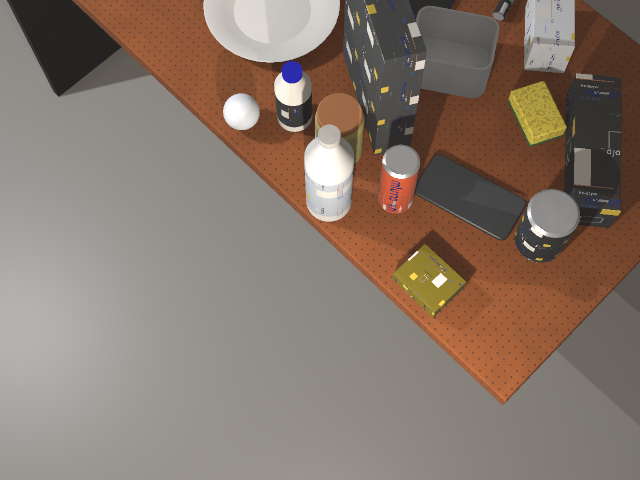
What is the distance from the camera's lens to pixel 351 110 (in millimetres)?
1428

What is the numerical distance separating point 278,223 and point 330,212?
2.691ft

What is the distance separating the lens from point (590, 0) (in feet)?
8.175

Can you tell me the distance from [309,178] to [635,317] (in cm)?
110.6

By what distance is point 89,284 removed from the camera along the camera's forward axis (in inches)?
87.56

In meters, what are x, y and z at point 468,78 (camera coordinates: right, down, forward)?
(0.229, -0.249, 1.520)

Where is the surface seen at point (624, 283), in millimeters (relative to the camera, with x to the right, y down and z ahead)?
(685, 98, 2217)

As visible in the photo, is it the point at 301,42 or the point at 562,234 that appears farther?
the point at 301,42

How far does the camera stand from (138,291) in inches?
87.29

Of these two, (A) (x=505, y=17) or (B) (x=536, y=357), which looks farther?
(A) (x=505, y=17)

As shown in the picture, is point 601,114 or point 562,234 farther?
point 601,114

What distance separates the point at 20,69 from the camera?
242.9 cm

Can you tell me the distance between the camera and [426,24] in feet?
5.172

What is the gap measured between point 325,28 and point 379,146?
9.22 inches

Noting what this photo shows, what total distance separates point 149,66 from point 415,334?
0.901 m

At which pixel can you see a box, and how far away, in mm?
(549,35), 1522 mm

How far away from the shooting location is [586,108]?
149.0 cm

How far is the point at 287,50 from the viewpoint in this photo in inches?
62.62
